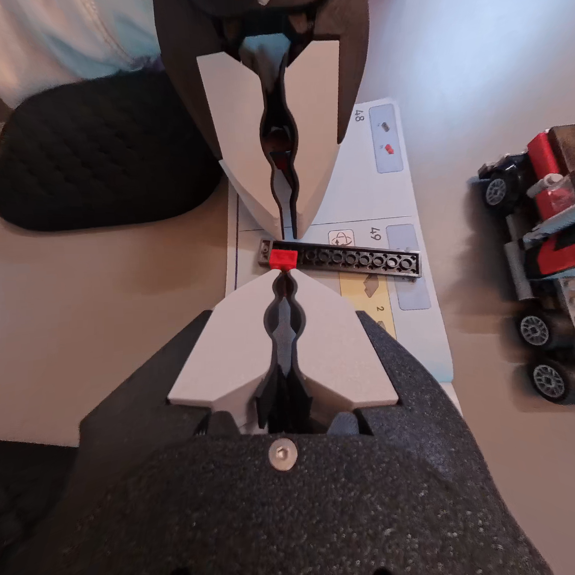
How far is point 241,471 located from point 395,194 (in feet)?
0.56

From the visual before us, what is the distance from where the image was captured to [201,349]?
7.8 cm

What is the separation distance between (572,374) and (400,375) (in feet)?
0.33

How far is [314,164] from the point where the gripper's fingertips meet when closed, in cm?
6.2

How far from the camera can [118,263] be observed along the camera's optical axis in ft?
0.57

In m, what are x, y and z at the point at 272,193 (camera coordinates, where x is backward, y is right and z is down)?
(-0.132, -0.008, -0.052)

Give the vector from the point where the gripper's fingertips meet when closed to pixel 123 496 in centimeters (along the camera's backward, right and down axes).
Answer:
(10.1, -2.8, 4.6)

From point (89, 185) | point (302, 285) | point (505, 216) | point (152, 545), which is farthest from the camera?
point (89, 185)

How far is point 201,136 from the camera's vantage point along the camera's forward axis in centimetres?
17.0

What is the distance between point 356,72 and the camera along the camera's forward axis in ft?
0.37

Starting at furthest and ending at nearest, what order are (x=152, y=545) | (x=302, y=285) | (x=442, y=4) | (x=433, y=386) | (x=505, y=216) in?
(x=442, y=4) > (x=505, y=216) > (x=302, y=285) > (x=433, y=386) > (x=152, y=545)

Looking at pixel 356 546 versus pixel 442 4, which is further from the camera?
pixel 442 4

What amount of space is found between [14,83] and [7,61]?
14mm

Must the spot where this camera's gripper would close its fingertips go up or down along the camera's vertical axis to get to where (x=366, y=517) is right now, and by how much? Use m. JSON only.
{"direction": "down", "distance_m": 0.048}

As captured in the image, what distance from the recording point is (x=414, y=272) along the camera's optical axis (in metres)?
0.14

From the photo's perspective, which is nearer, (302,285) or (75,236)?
(302,285)

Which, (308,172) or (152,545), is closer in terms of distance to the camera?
(152,545)

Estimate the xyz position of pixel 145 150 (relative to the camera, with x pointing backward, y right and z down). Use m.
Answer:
(-0.170, -0.100, -0.096)

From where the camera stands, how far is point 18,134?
187mm

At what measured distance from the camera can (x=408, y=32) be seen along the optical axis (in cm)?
19.4

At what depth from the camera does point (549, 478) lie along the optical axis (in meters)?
0.12

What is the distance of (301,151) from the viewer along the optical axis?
0.12 metres

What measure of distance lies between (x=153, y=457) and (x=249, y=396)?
2.5 centimetres

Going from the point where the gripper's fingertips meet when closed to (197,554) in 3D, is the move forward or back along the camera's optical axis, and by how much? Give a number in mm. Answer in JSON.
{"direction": "back", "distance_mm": 107}

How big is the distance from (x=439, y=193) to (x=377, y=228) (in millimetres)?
47

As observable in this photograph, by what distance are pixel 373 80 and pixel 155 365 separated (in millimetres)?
241

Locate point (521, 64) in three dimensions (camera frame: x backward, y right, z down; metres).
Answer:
(-0.175, 0.169, -0.161)
